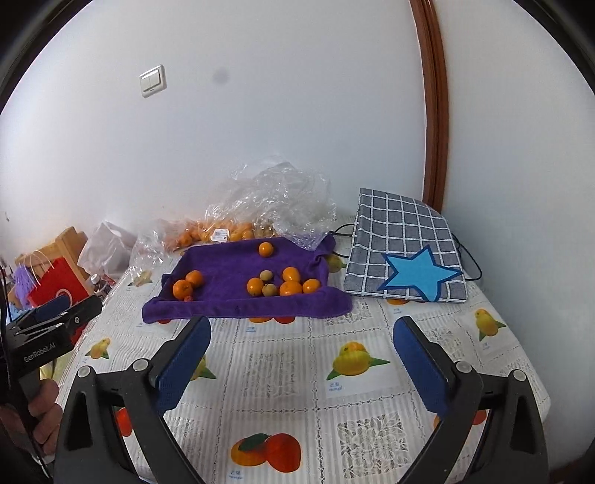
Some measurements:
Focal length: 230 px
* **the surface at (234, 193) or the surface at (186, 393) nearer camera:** the surface at (186, 393)
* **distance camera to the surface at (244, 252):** 21.4 inches
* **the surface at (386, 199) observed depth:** 21.8 inches
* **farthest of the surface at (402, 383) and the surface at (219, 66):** the surface at (219, 66)
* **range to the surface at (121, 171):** 22.7 inches
